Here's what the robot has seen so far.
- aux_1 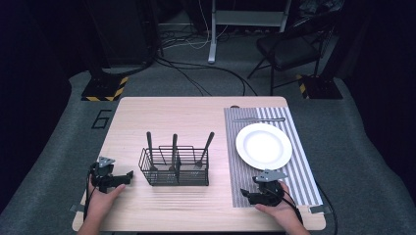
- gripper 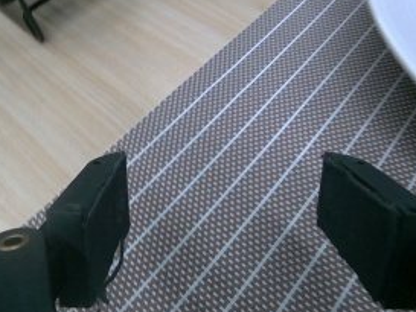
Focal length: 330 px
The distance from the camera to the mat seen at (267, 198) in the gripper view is 5.0 in.
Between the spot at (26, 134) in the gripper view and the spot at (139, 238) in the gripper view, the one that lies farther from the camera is the spot at (26, 134) in the gripper view.
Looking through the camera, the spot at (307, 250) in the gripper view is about 4.6 in away.
